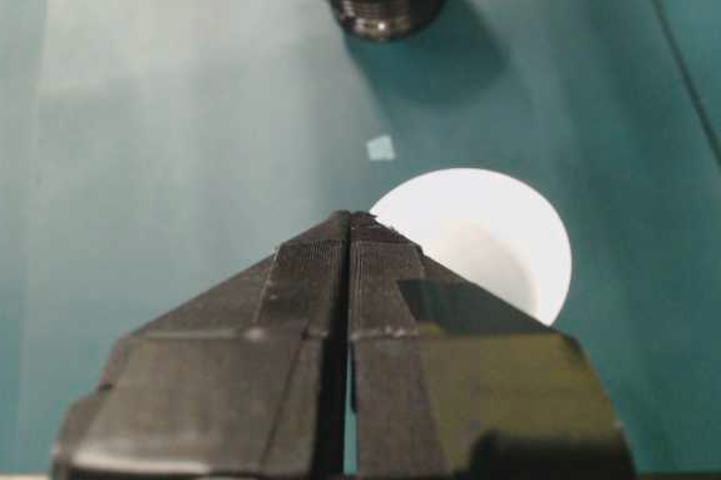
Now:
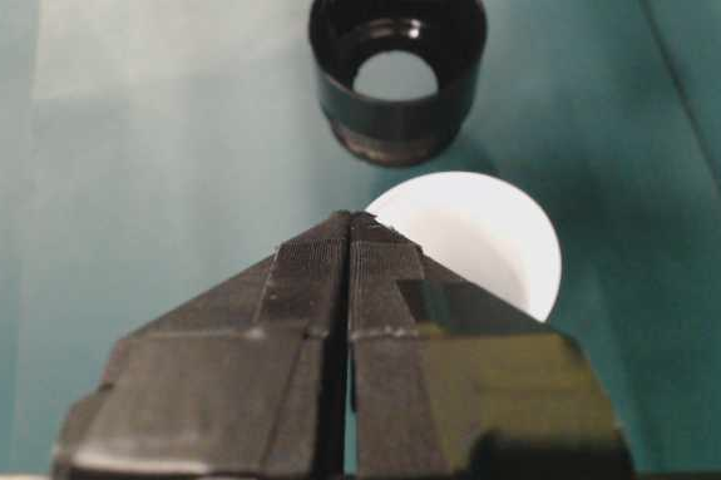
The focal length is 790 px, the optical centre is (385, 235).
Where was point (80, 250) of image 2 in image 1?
[86, 243]
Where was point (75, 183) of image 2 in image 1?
[82, 176]
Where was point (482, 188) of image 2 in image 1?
[492, 186]
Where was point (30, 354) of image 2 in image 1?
[35, 347]
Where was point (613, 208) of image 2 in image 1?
[623, 207]
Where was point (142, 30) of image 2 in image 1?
[150, 23]
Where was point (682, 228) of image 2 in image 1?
[693, 228]
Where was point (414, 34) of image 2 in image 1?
moved
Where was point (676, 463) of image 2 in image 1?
[685, 464]
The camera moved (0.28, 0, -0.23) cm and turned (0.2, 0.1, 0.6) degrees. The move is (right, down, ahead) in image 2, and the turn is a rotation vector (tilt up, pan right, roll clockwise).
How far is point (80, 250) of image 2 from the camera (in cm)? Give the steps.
In image 1: (86, 243)
Lens distortion: small
With the camera's turn undone = (86, 243) rotated by (-0.2, -0.1, -0.6) degrees = (85, 249)
Shift in x = 85 - 80 = 5 px, too small to triangulate
Depth: about 39.3 cm
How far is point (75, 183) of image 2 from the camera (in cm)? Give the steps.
In image 1: (82, 176)
Lens distortion: small
With the camera's turn undone = (82, 176) rotated by (-0.2, -0.1, -0.6) degrees = (80, 182)
Shift in x = 80 - 75 = 5 px, too small to triangulate
Depth: about 41.4 cm
